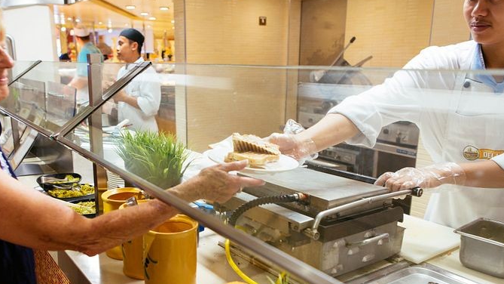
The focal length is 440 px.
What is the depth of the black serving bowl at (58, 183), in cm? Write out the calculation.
Edge pixels: (37, 182), (81, 179)
True span ≈ 26.1 cm
Apparent span = √((81 − 37)² + (182 − 179)²) = 44 px
Depth = focal length × true span ÷ apparent span = 440 × 26.1 ÷ 44 = 261.0 cm
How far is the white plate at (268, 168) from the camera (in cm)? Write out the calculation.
Edge pixels: (204, 154), (298, 167)
True span ≈ 27.1 cm
Apparent span = √((298 − 204)² + (167 − 154)²) = 95 px
Depth = focal length × true span ÷ apparent span = 440 × 27.1 ÷ 95 = 125.5 cm
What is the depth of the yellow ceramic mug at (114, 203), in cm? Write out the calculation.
Edge pixels: (132, 187), (107, 256)
True span ≈ 26.7 cm
Apparent span = √((132 − 107)² + (256 − 187)²) = 73 px
Depth = focal length × true span ÷ apparent span = 440 × 26.7 ÷ 73 = 160.9 cm
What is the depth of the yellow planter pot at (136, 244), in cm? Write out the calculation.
Edge pixels: (133, 197), (130, 278)
True span ≈ 25.9 cm
Apparent span = √((133 − 130)² + (278 − 197)²) = 81 px
Depth = focal length × true span ÷ apparent span = 440 × 25.9 ÷ 81 = 140.7 cm
